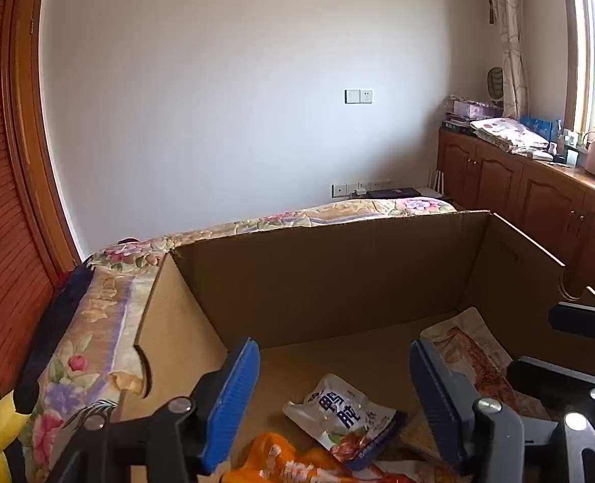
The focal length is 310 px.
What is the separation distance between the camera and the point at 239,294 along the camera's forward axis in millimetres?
265

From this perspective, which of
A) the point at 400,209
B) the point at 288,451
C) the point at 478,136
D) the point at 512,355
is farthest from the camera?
the point at 478,136

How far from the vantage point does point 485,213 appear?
26.4 centimetres

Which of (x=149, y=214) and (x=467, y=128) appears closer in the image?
(x=467, y=128)

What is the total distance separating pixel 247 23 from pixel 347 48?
586mm

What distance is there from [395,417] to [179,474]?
201 mm

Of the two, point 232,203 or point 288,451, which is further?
point 232,203

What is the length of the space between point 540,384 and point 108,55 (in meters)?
2.013

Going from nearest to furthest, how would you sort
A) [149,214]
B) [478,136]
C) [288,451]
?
[288,451] < [478,136] < [149,214]

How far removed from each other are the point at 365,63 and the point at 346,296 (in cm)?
174.9

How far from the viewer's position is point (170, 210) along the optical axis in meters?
1.806

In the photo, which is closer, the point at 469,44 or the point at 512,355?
the point at 512,355

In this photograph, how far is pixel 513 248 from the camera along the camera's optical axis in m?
0.235

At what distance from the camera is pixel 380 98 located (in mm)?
1712

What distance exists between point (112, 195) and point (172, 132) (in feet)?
1.791

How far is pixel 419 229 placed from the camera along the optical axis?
261 millimetres

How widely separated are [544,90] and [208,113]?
1947mm

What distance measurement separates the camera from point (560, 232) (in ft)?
3.386

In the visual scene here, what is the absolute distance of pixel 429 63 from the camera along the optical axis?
1.626 meters

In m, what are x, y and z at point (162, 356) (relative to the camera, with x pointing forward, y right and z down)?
(0.170, -0.085, 0.068)

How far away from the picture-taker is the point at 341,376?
26.0 cm

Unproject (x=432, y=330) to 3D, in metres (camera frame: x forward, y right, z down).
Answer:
(0.272, 0.129, 0.086)

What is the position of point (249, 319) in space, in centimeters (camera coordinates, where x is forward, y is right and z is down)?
(27.8, -4.5, 7.0)
